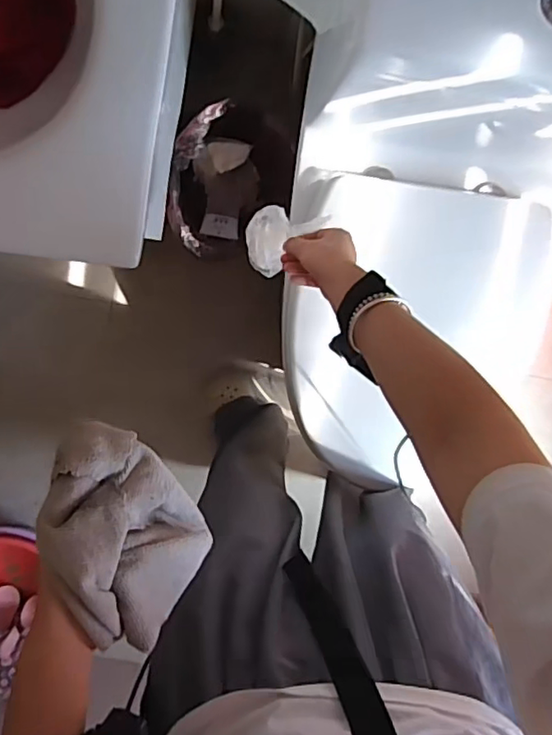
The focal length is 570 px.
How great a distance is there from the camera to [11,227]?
1.479 ft

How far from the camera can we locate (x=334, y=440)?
0.910 meters

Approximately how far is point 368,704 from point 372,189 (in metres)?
0.646

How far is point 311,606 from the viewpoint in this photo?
58.6cm

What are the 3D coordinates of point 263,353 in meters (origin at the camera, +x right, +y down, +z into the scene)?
(-0.038, -0.034, 1.316)

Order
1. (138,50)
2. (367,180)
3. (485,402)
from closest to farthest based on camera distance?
(485,402) → (138,50) → (367,180)

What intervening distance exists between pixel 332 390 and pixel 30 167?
559 millimetres

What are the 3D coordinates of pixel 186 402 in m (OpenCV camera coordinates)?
(-0.224, 0.083, 1.365)

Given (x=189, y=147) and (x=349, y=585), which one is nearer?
(x=349, y=585)

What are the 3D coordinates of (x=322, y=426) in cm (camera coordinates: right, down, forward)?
(6.4, 8.9, 91.0)

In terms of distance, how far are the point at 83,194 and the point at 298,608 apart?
466 mm

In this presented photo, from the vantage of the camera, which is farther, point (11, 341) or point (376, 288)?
point (11, 341)

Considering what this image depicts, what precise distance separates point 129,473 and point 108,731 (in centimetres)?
17.7

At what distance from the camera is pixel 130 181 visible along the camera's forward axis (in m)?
0.461

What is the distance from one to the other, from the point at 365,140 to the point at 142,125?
0.528 meters

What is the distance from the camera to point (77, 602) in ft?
1.275

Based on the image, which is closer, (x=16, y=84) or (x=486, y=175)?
(x=16, y=84)

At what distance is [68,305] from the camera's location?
4.153 ft

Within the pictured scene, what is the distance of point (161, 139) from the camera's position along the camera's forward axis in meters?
0.913

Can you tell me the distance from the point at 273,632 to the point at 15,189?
1.608 feet

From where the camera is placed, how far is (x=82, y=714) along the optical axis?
38.9 centimetres

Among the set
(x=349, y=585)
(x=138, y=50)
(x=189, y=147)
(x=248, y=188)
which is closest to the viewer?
(x=138, y=50)

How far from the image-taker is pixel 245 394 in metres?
1.277
